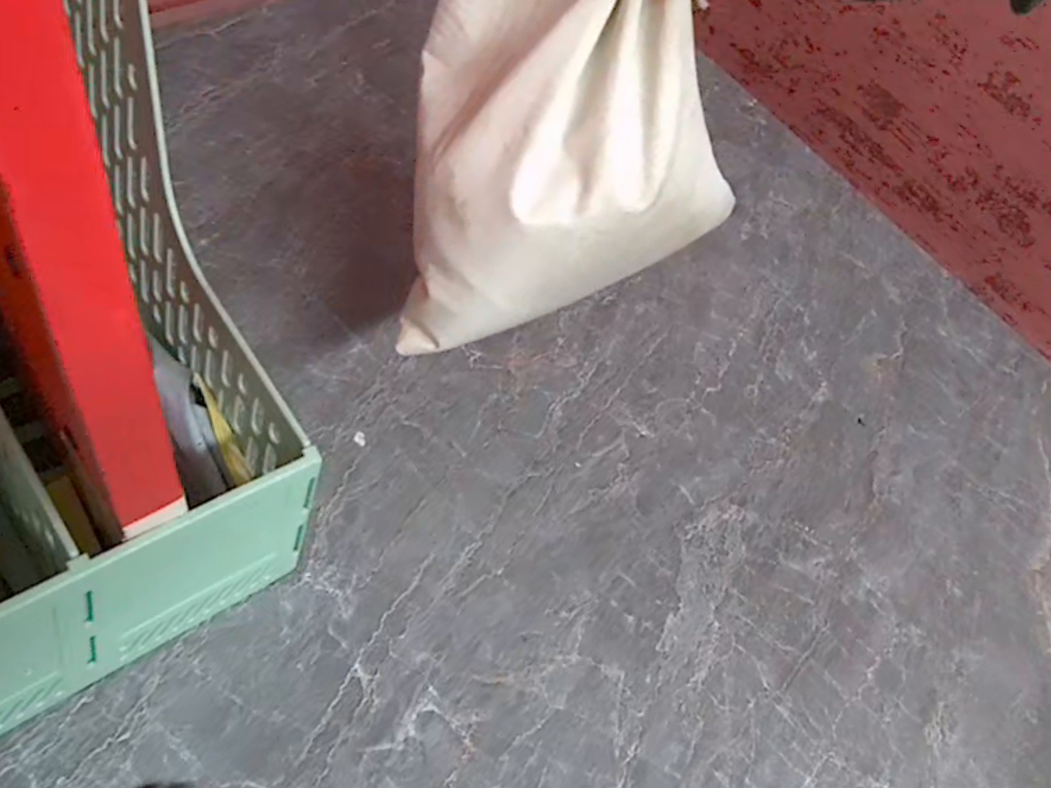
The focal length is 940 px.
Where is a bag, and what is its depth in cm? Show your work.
Position in the image: (567, 176)
Edges: (432, 29), (693, 52)
Size in pixels = √((693 − 432)² + (52 − 29)²) = 262 px
Actual size ≈ 10.2 cm
Depth = focal length × actual size / size in pixels = 940 × 10.2 / 262 = 36.6 cm
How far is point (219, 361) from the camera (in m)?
0.390
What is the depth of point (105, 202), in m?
0.203
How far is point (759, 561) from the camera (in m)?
0.510
